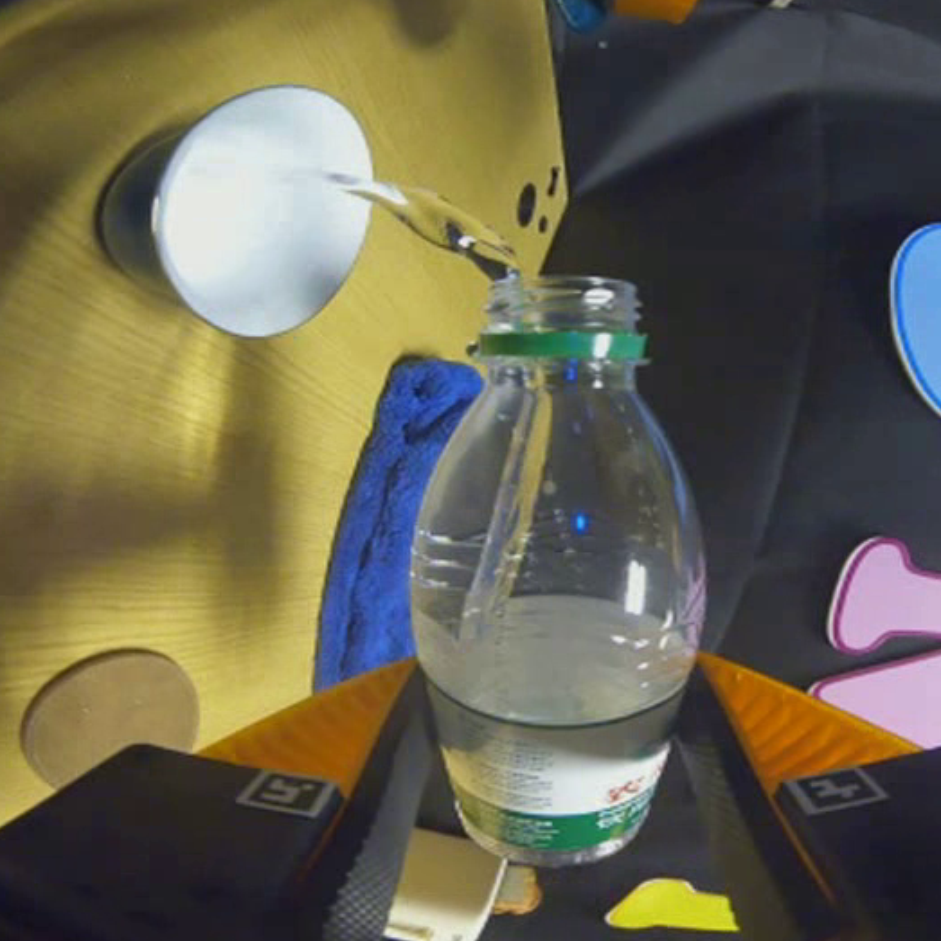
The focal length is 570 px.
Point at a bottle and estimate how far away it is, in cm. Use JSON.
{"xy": [556, 556], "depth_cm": 10.1}
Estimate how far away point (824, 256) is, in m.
0.403
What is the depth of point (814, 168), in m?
0.374
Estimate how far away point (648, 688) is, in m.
0.106
